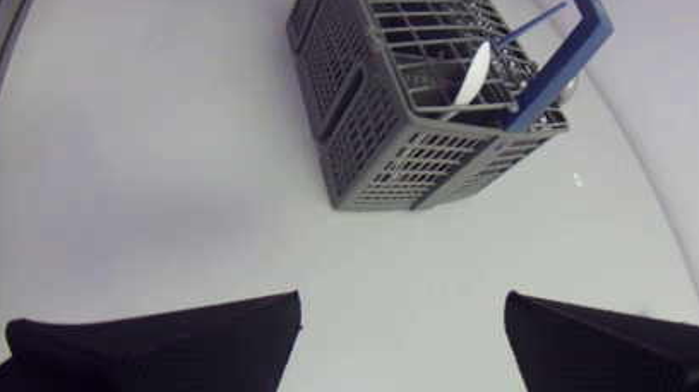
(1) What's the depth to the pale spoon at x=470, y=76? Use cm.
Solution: 21.0 cm.
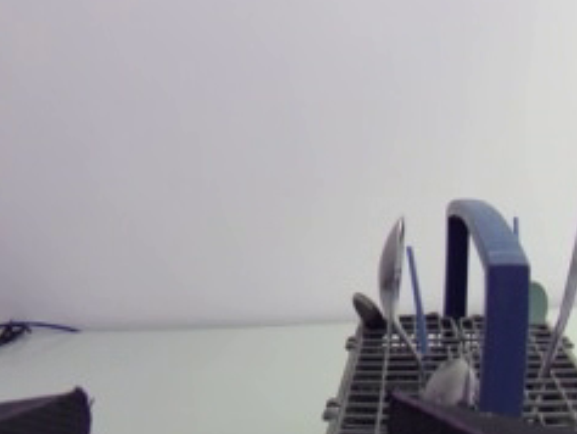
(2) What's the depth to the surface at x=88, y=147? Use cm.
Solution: 77.4 cm.
